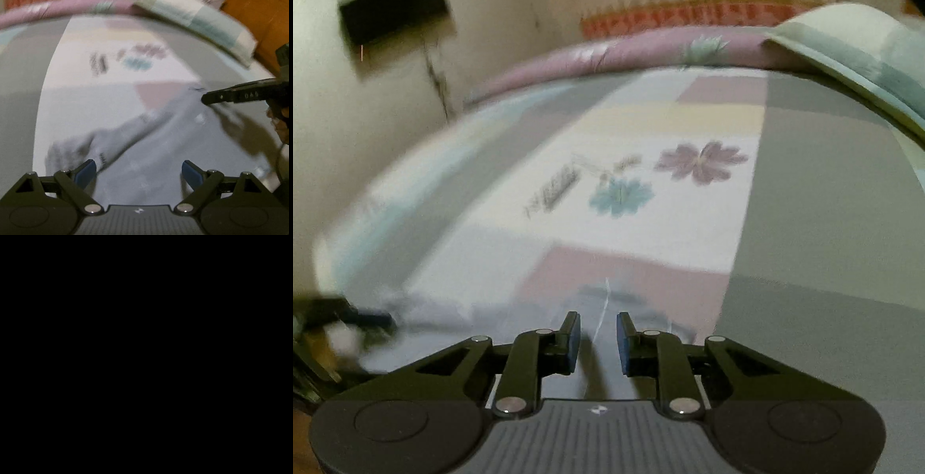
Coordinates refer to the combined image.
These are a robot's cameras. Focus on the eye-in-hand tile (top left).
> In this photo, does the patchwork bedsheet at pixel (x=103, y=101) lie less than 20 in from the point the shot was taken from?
yes
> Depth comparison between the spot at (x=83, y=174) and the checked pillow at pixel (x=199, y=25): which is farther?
The checked pillow at pixel (x=199, y=25) is the more distant one.
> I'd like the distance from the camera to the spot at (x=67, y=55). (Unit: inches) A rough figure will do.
Roughly 13 in.
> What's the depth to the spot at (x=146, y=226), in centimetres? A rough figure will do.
Somewhere near 5 cm.
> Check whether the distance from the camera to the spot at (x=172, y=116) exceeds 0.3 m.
no
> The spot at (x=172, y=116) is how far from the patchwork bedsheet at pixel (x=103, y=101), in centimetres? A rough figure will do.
Roughly 11 cm.
